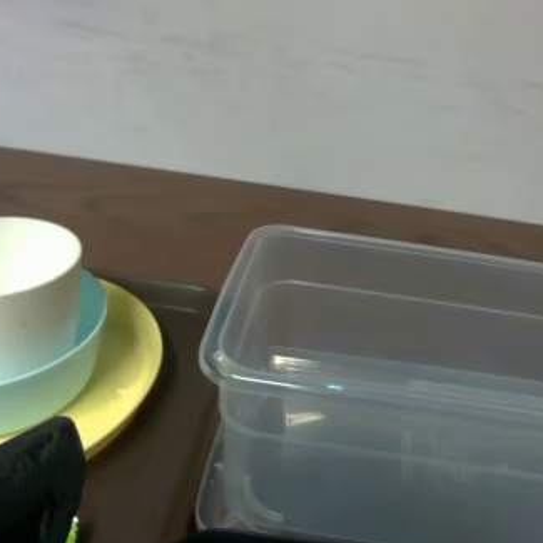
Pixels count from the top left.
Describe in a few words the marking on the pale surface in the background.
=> faint greyish streaks
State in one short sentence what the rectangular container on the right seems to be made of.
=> It seems to be made of clear plastic.
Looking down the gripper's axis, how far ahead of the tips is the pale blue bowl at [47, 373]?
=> 0.143 m
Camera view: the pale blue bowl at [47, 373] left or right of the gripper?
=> left
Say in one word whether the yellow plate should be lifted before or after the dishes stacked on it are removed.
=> After
